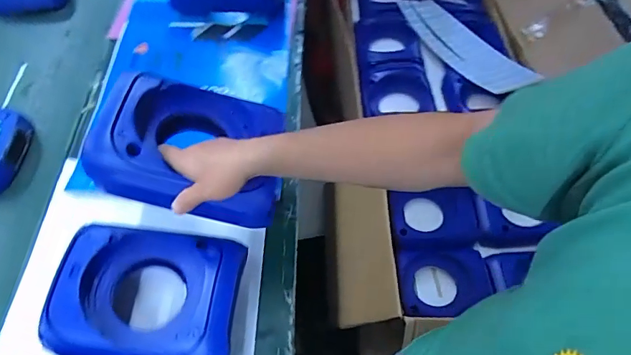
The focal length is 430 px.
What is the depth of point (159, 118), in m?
0.499
